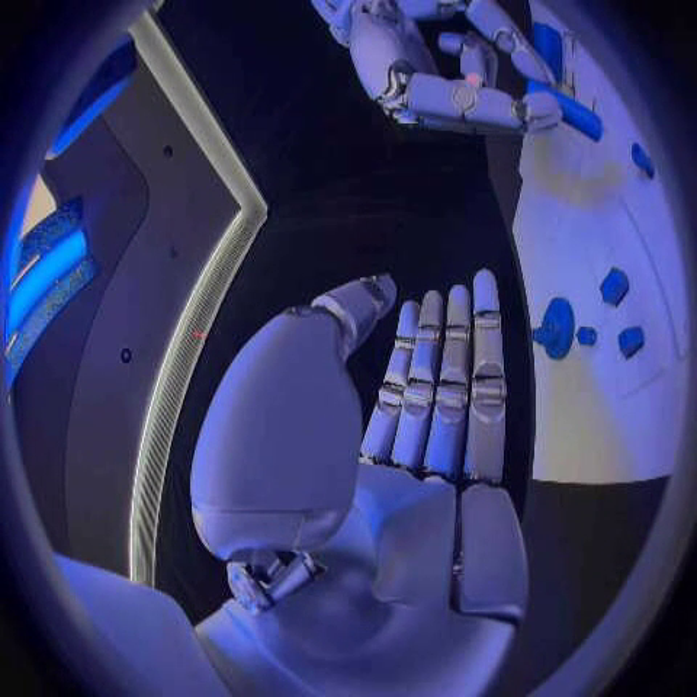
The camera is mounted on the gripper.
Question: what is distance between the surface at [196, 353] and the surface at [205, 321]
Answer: Close to 19.3 cm.

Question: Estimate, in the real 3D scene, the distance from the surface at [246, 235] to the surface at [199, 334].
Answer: About 68.4 cm.

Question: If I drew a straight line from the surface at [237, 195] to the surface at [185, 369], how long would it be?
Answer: Roughly 109.7 cm in a straight line.

